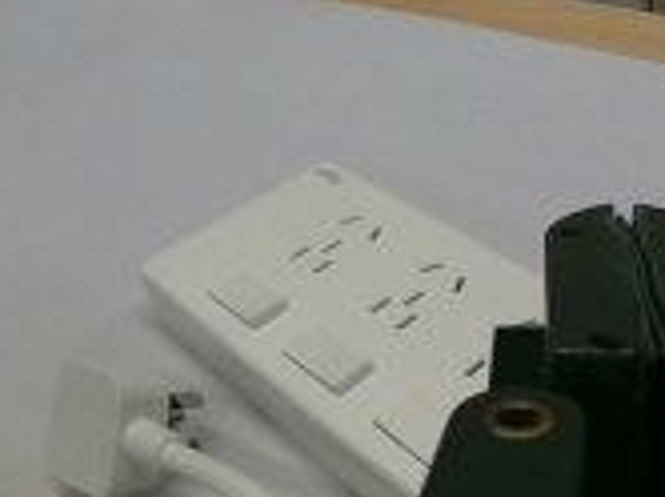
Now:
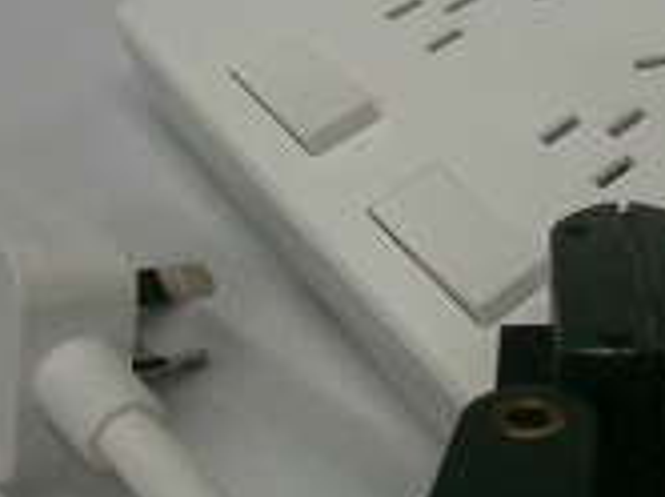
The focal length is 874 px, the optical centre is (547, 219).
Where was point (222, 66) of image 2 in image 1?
[203, 290]
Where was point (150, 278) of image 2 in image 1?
[173, 398]
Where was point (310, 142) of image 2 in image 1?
[252, 322]
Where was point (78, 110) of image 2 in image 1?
[111, 325]
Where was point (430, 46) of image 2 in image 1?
[315, 270]
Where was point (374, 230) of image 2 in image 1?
[286, 360]
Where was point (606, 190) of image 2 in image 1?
[402, 331]
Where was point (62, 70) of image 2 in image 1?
[99, 304]
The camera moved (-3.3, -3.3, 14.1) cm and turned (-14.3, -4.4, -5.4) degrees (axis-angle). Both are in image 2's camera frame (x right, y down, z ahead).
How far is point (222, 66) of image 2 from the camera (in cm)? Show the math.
Same point in image 1: (203, 290)
Lens distortion: small
Without the rotation = (203, 290) rotated by (14.3, 4.4, 5.4) degrees = (279, 42)
Shift in x = 279 - 222 = 57 px
Pixels from centre = 279 - 547 = -268 px
Depth = (focal length · move right - pixels from centre · move ahead) / shift = (874 · (-3.3) - (-268) · 14.1) / 57 = (-2884.2 - (-3778.8)) / 57 = 894.6 / 57 = 15.7 cm
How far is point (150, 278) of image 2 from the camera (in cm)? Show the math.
Same point in image 1: (173, 398)
Lens distortion: small
Without the rotation = (173, 398) rotated by (14.3, 4.4, 5.4) degrees = (251, 144)
Shift in y = 144 - 278 = -134 px
Pixels from centre = 144 - 219 = -75 px
Depth = (focal length · move down - pixels from centre · move ahead) / shift = (874 · (-3.3) - (-75) · 14.1) / (-134) = (-2884.2 - (-1057.5)) / (-134) = -1826.7 / (-134) = 13.6 cm
